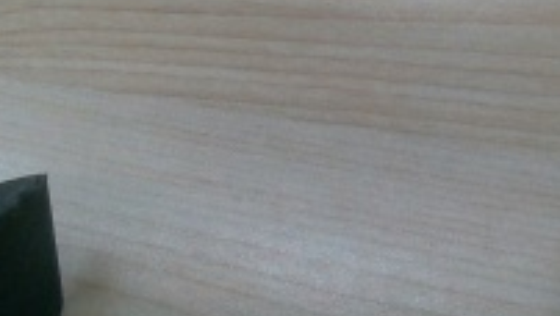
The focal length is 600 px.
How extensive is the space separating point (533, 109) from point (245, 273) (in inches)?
2.45

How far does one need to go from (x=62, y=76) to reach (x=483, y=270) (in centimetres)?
8.6

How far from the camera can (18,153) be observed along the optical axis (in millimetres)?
111

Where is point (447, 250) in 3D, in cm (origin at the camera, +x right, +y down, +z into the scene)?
(2.8, 1.6, 10.1)

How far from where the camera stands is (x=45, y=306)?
8.8 centimetres

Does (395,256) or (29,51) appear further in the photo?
(29,51)

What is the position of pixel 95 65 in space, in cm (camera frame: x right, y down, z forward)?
(-3.6, -1.8, 12.0)

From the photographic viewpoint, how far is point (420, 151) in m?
0.110

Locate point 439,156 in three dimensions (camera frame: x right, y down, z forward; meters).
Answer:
(0.029, 0.000, 0.109)

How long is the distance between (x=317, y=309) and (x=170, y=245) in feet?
0.089

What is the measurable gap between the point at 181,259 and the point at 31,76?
0.049m

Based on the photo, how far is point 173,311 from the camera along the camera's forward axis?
9.8 cm

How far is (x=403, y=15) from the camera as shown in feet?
0.406

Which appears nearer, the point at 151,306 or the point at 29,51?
the point at 151,306

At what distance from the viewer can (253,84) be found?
11.7 cm

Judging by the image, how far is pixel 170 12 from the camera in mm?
125

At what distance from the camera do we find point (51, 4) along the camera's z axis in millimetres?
127

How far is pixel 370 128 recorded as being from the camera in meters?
0.112

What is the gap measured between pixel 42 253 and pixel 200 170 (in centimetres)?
3.4

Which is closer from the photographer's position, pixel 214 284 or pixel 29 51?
pixel 214 284
